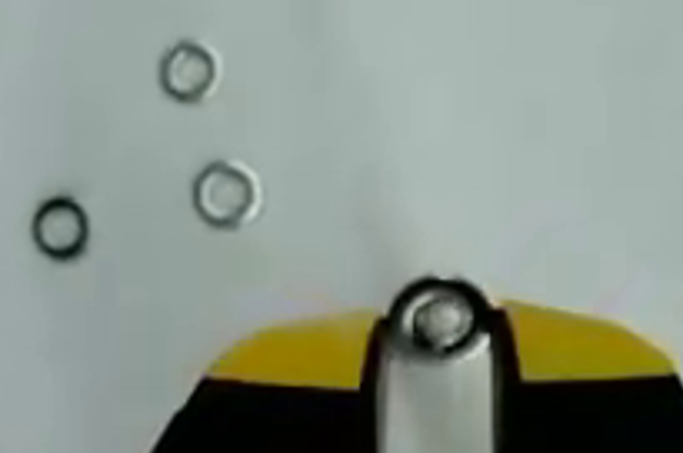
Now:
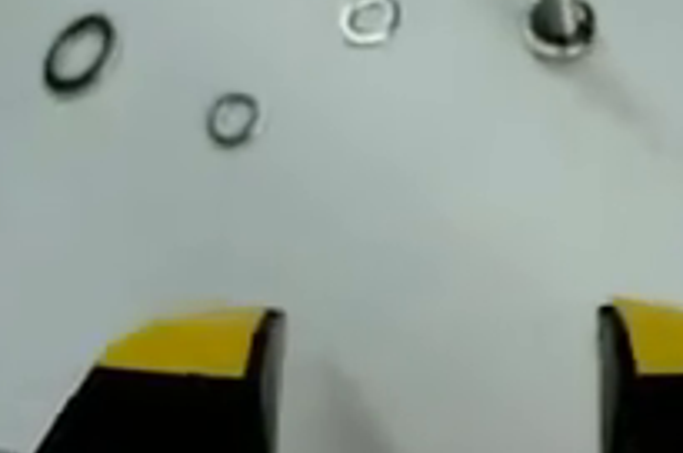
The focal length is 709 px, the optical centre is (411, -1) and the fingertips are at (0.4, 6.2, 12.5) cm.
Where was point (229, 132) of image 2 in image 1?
[53, 242]
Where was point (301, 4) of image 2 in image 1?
[172, 124]
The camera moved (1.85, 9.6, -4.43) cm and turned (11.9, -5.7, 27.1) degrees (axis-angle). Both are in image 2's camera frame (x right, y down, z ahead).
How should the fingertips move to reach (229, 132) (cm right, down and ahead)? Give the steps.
Match in image 1: (53, 242)
Lens distortion: too large to triangulate
Estimated depth ~ 20.2 cm
Right of the camera ~ -5.4 cm
Down from the camera ~ 3.9 cm
Offset = (right, down, depth) - fingertips = (-5.4, 3.9, 20.2) - (0.4, 6.2, 12.5) = (-5.8, -2.3, 7.7) cm
If I closed now, would that point be between the fingertips? no
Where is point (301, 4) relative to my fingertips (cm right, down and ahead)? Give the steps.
Match in image 1: (172, 124)
Lens distortion: significant, but it mostly cancels in the depth
Corrected for the turn = (172, 124) rotated by (-11.9, 5.7, -27.1) degrees = (353, 360)
Shift in y = 360 - 4 = 356 px
Pixels from centre = 360 - (-1) = 361 px
Depth = (focal length * move down - pixels from centre * move ahead) / shift = (709 * 9.6 - 361 * (-4.43)) / 356 = (6806.4 - (-1599.23)) / 356 = 8405.63 / 356 = 23.6 cm
Right of the camera = (x - centre x) * depth / focal length = (301 - 411) * 23.6 / 709 = -3.7 cm
Down from the camera = (y - centre y) * depth / focal length = (4 - (-1)) * 23.6 / 709 = 0.2 cm
Offset = (right, down, depth) - fingertips = (-3.7, 0.2, 23.6) - (0.4, 6.2, 12.5) = (-4.1, -6.0, 11.1) cm
If I closed now, would that point be between the fingertips? no
